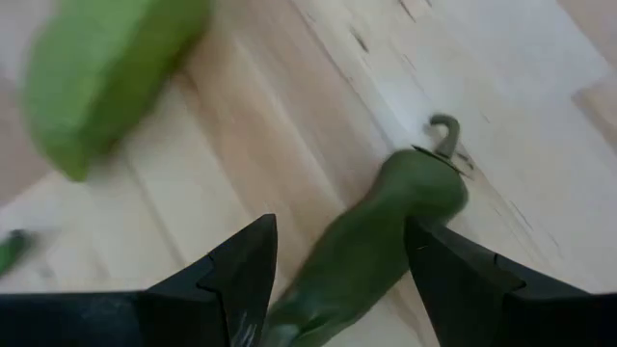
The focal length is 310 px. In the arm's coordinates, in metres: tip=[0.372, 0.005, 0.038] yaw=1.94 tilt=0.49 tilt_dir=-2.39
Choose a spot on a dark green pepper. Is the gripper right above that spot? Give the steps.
Dark green pepper: pixel (371, 245)
Spot straight below the gripper: (347, 225)
Offset right in the picture ≈ 0.009 m
Offset up in the picture ≈ -0.008 m
Picture right, in the arm's axes = (cos(yaw), sin(yaw)) = (cos(1.94), sin(1.94)) = (-0.361, 0.933)
Picture up, in the arm's axes = (-sin(yaw), cos(yaw)) = (-0.933, -0.361)
Move = offset right × picture right + offset up × picture up = 0.009 × (-0.361, 0.933) + (-0.008) × (-0.933, -0.361) = (0.004, 0.011) m
Target = tip + move = (0.372, 0.005) + (0.004, 0.011) = (0.376, 0.016) m
Distance to move = √(0.004² + 0.011²) = 0.012 m
Lined up (within 0.02 m)? 0.012 < 0.02, so yes
